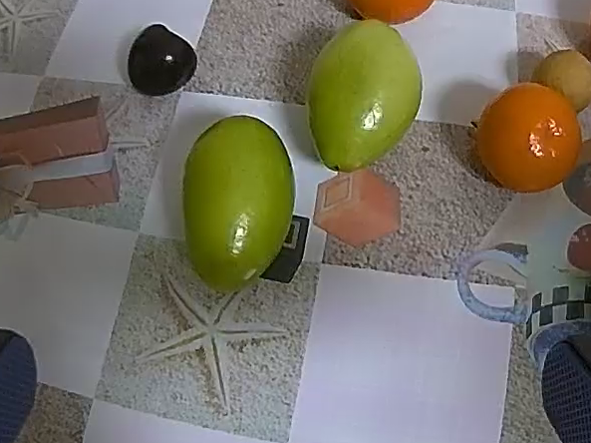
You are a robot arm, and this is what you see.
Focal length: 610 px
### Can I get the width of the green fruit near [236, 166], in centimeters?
3.4 cm.

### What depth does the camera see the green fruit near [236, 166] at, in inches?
7.4 in.

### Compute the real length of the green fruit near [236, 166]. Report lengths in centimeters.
5.5 cm.

